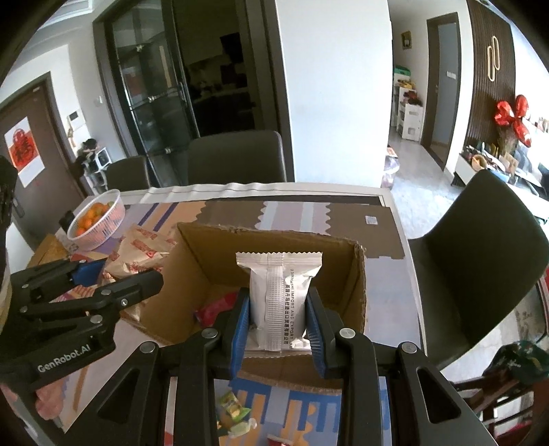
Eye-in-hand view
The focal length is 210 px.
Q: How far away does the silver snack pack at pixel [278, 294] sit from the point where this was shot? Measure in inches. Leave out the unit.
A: 4.1
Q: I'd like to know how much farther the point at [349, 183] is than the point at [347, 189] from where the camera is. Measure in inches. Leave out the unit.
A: 32.1
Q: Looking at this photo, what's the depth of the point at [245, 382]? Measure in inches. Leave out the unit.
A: 9.5
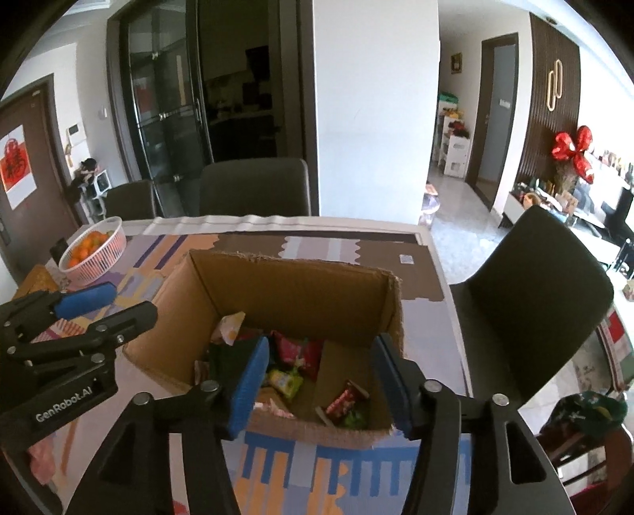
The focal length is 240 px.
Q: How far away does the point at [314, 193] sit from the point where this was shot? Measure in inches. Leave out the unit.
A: 52.8
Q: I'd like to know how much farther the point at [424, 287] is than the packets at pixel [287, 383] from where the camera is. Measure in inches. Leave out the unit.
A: 5.5
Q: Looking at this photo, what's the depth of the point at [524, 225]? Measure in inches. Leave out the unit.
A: 18.6
